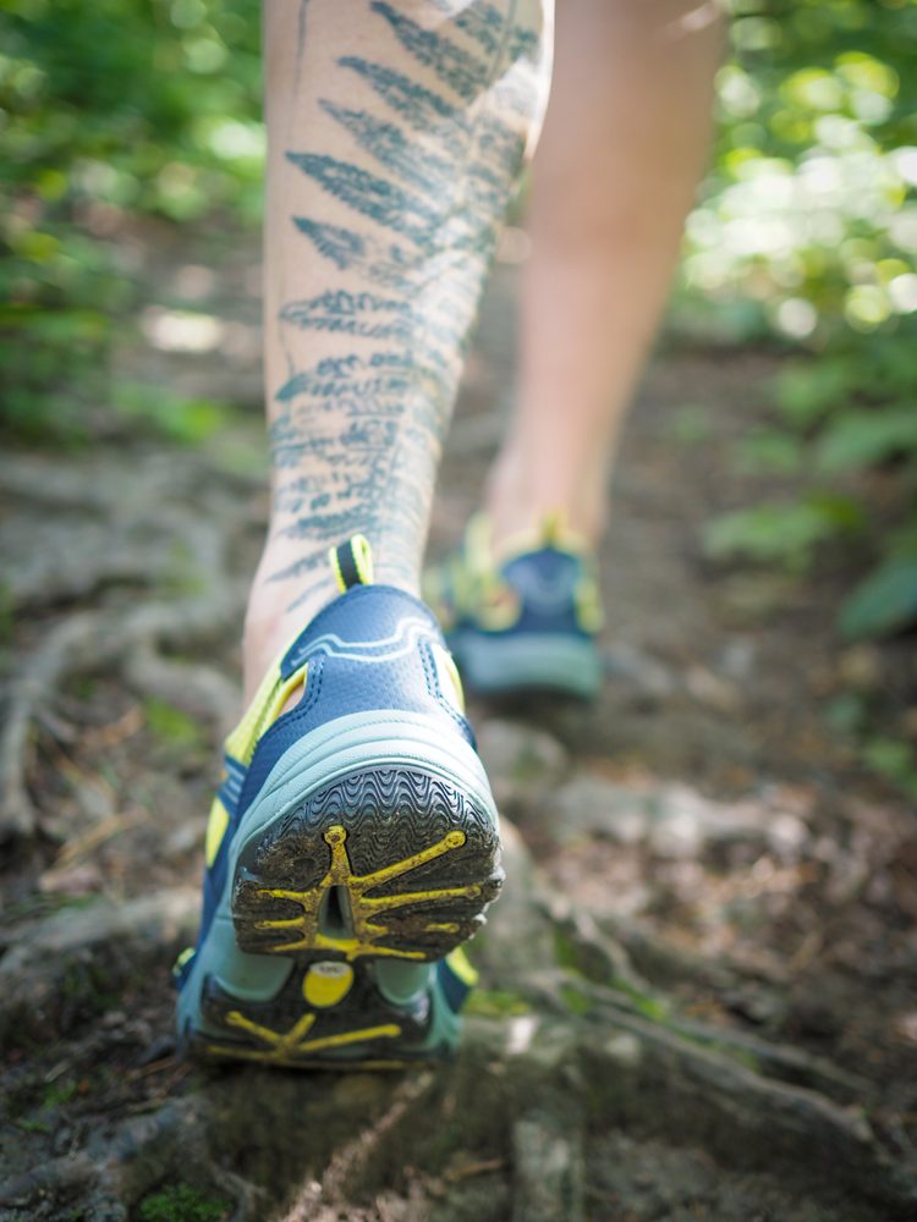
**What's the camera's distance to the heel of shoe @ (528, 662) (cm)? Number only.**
72.5

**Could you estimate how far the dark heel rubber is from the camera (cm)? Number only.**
38.3

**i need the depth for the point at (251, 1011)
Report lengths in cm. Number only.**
42.8

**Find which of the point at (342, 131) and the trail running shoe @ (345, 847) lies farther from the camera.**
point at (342, 131)

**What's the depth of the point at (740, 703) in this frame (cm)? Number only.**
86.5

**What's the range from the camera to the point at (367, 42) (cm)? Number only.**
45.4

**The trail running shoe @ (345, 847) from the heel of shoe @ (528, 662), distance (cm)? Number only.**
35.4

